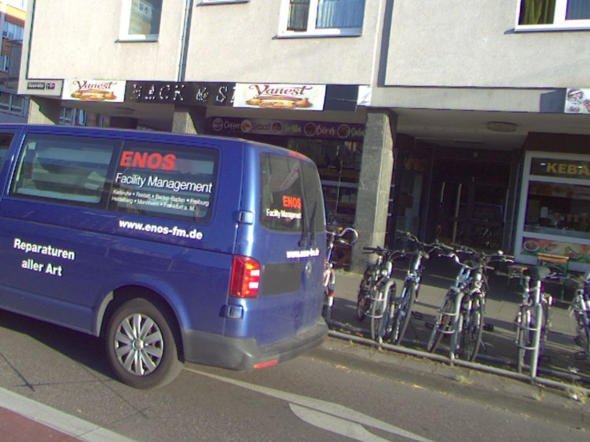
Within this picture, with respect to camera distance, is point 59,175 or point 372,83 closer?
point 59,175

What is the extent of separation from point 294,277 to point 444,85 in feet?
24.9

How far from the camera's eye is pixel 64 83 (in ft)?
48.5

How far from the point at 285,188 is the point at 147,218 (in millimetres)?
1082

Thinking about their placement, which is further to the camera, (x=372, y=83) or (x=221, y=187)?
(x=372, y=83)

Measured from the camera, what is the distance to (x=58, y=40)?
14.9 metres

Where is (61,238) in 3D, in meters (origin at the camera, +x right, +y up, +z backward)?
(-1.89, -0.14, -4.76)

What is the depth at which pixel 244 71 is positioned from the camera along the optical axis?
1289cm

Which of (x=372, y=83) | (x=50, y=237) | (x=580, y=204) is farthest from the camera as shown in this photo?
(x=580, y=204)

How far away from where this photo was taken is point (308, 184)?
533 centimetres

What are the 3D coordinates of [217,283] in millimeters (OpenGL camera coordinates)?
(-552, -422, -4311)

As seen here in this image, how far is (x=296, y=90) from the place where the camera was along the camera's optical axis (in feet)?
41.0

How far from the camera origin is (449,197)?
66.6 feet

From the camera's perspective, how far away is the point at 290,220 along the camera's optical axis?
4.89 meters

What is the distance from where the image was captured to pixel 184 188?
4.45 metres

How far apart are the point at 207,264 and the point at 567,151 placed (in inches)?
425

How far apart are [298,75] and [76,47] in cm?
610

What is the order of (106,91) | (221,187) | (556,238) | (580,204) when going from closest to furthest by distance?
(221,187) < (556,238) < (106,91) < (580,204)

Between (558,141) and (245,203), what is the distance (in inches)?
416

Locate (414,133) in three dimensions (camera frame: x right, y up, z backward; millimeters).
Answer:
(2715, 1975, -14911)

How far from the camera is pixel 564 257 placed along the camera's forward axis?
1323 centimetres

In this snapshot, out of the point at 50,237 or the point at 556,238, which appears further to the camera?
the point at 556,238

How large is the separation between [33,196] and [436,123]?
10.0 metres
